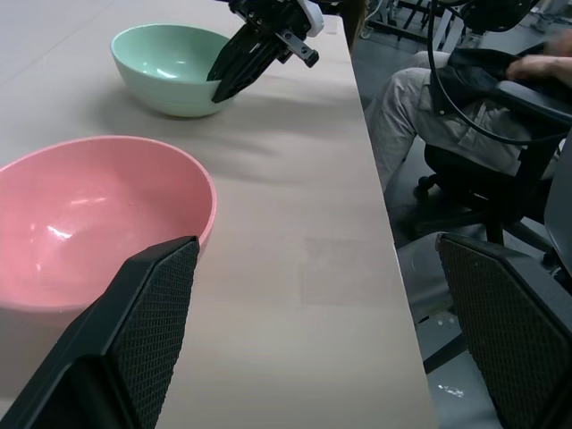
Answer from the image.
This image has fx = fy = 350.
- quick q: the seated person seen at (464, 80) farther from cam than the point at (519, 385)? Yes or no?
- Yes
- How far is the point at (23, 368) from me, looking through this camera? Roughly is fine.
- 7 inches, roughly.
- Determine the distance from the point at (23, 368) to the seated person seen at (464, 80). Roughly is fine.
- My estimate is 39 inches.
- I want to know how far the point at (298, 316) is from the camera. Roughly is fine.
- Looks like 9 inches.
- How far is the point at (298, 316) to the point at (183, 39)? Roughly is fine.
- Just about 13 inches.
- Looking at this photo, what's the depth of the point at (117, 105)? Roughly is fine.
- Approximately 14 inches.
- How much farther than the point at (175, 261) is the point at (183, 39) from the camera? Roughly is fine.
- 12 inches farther.
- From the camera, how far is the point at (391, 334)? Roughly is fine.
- The point at (391, 334) sits about 9 inches away.
